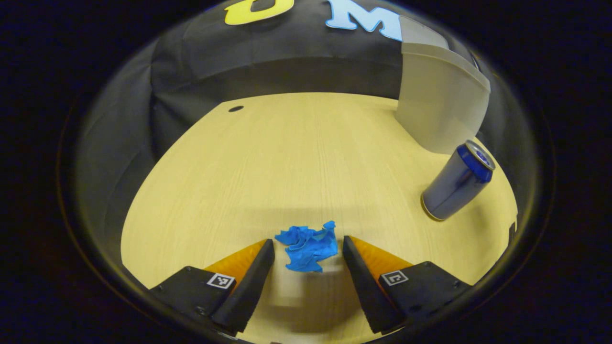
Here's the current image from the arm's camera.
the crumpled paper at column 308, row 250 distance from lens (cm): 13.2
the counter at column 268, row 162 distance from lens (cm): 23.4
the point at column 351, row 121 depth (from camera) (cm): 32.8
